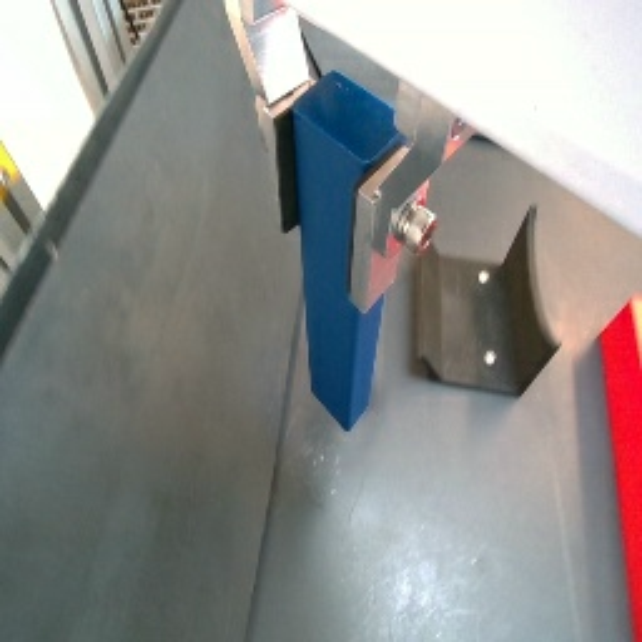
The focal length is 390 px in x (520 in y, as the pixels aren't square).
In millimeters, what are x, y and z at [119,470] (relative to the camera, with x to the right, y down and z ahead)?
(-124, 72, 248)

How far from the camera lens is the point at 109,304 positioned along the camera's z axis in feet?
0.878

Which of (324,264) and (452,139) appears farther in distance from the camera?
(324,264)

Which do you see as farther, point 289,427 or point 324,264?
point 289,427

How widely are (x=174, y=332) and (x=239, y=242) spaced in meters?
0.100

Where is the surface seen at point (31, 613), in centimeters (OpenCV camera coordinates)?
(-14.8, 11.5, 20.3)

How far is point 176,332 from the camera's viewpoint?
29.9 centimetres

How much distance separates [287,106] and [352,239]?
0.129 ft

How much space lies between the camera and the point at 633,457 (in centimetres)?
33.0

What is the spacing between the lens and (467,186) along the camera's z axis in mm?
494

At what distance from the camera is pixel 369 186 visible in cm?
11.5

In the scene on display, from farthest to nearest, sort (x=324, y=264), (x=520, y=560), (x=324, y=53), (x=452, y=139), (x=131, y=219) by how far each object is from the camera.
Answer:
(x=324, y=53) → (x=520, y=560) → (x=131, y=219) → (x=324, y=264) → (x=452, y=139)

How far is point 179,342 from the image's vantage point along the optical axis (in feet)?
0.980

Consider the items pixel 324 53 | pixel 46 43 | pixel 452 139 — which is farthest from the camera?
pixel 324 53

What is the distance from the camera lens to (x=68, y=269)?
0.255 m

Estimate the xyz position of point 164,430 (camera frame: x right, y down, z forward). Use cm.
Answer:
(-10.5, 5.8, 27.5)

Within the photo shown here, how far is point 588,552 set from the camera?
0.319 meters

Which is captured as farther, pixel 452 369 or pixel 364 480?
pixel 452 369

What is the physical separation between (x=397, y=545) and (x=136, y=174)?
0.307 meters

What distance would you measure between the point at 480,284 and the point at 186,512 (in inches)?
13.17

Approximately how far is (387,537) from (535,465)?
0.145m

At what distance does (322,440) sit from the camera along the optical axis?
0.357 m

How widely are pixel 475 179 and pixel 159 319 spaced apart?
1.335 feet
